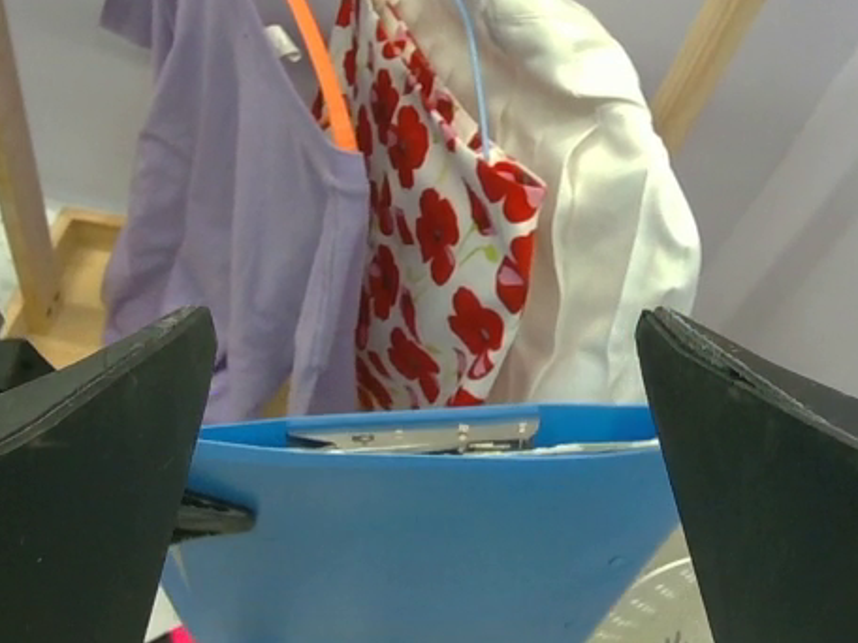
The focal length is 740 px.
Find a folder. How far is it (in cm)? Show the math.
Pixel: (379, 557)
Edge pixels: (232, 534), (667, 534)
Span in the image = 667 - 232 = 435 px
Real span ≈ 18.8 cm
Distance = focal length × real span / span in the image = 740 × 18.8 / 435 = 32.0 cm
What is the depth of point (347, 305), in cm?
47.9
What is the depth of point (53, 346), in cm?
76.2
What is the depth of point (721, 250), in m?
0.808
